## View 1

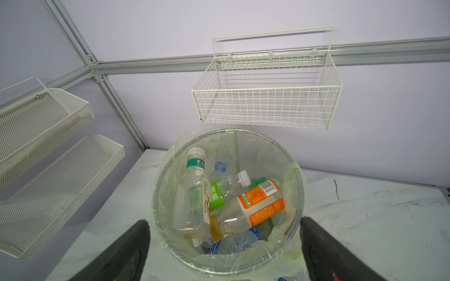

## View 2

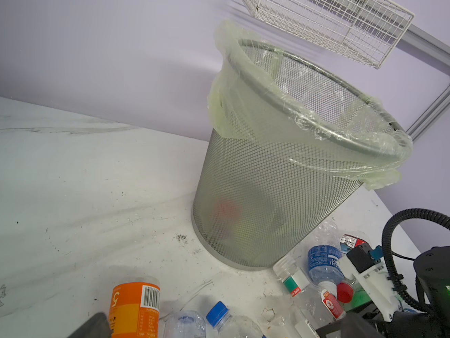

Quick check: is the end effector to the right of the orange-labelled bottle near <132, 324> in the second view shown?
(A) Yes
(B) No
(A)
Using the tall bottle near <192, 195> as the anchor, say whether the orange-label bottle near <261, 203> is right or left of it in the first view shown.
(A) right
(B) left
(A)
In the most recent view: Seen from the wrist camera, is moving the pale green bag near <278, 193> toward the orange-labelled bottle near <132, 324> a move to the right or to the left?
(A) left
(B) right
(A)
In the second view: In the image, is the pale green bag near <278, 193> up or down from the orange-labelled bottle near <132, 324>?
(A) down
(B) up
(B)
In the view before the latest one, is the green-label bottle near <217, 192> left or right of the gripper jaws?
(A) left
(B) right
(A)
